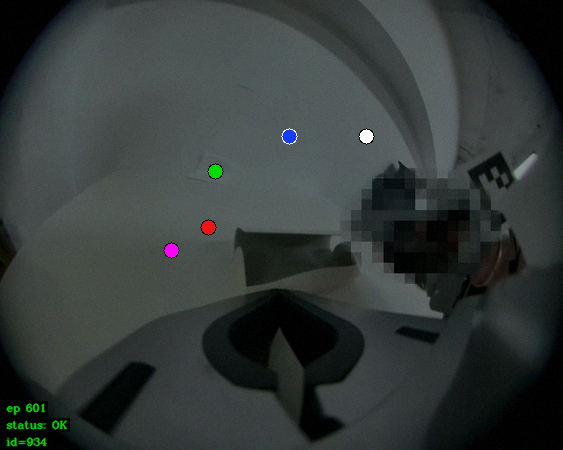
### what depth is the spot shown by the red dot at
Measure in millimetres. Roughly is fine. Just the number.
185

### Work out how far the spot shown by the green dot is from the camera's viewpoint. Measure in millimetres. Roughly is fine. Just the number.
376

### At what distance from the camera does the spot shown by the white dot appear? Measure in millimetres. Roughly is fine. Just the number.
517

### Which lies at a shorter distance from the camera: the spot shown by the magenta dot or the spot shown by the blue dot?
spot shown by the magenta dot

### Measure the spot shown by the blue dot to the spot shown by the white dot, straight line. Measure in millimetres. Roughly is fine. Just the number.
428

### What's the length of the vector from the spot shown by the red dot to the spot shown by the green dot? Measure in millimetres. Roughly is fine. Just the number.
273

